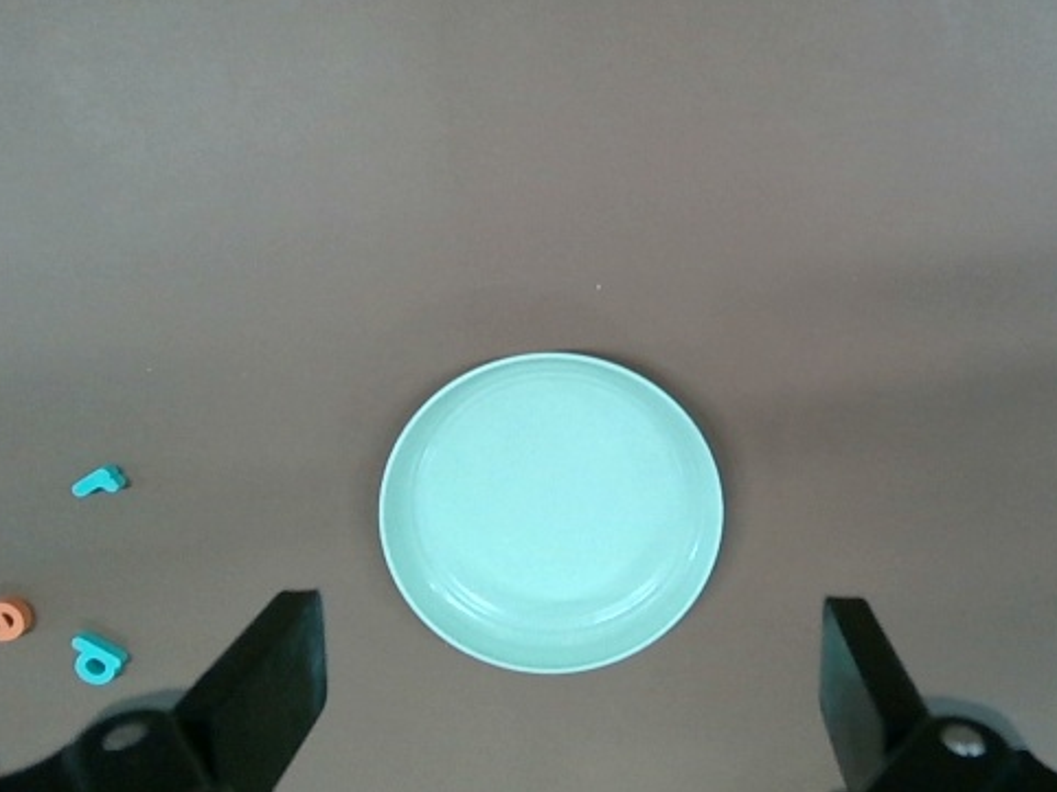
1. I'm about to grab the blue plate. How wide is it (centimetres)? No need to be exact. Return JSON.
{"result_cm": 20}
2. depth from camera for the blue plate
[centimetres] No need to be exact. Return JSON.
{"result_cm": 51}
